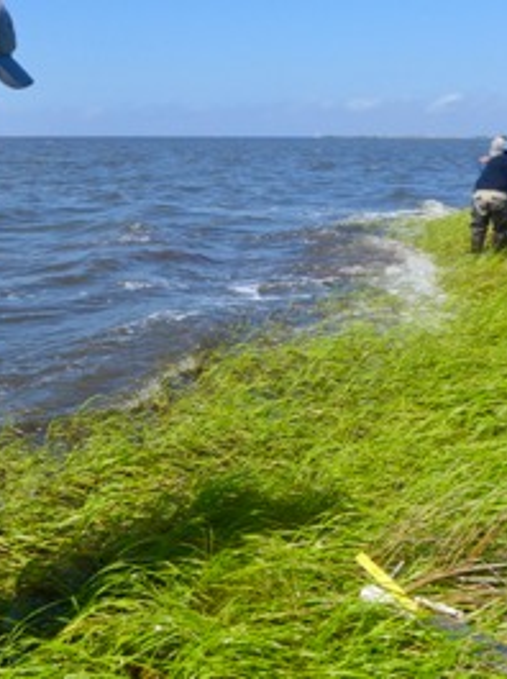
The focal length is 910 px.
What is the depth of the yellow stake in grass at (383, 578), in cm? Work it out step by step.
Endpoints: (355, 555), (417, 610)
Physical size ≈ 27.2 cm
Size in the image = √((417 - 355)² + (610 - 555)²) = 83 px
Depth = focal length × physical size / size in the image = 910 × 27.2 / 83 = 298.2 cm
